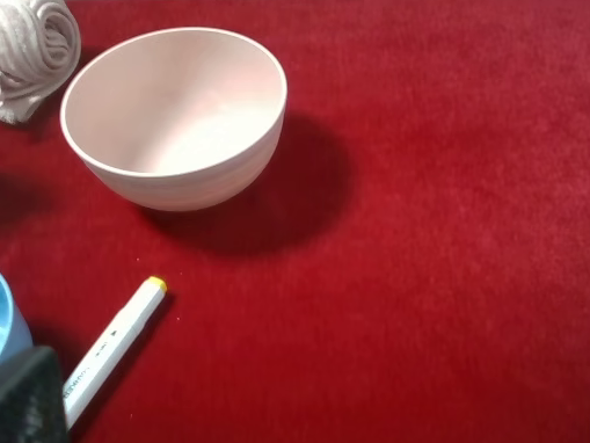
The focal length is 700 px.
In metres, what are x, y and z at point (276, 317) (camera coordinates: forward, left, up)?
(0.445, 0.012, -0.060)

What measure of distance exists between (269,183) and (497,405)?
0.726ft

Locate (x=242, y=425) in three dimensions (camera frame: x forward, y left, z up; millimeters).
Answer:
(401, 29, -114)

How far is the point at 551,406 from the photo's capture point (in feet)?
1.301

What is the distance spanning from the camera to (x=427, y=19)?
25.02 inches

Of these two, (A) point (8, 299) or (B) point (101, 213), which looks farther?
(B) point (101, 213)

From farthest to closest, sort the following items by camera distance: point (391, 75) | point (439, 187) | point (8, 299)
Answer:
1. point (391, 75)
2. point (439, 187)
3. point (8, 299)

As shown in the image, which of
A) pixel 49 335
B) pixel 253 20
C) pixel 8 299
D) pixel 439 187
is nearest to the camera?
pixel 8 299

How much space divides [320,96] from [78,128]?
197mm

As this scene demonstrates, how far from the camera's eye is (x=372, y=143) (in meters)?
0.538

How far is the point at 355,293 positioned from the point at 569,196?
0.172 metres

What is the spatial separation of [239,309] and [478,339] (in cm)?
14.8

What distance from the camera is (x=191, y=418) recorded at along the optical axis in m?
0.406

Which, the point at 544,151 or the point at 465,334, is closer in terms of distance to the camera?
the point at 465,334

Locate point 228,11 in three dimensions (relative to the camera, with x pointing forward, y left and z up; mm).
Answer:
(661, 62, 197)

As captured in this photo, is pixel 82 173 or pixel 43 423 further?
pixel 82 173

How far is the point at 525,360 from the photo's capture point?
16.35 inches

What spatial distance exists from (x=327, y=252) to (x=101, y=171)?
154 mm

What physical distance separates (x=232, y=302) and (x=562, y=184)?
247 millimetres

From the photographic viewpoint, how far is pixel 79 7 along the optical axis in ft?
2.241

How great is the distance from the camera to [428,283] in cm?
45.4

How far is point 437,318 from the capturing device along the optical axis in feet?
1.435

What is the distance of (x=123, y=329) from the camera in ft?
1.408
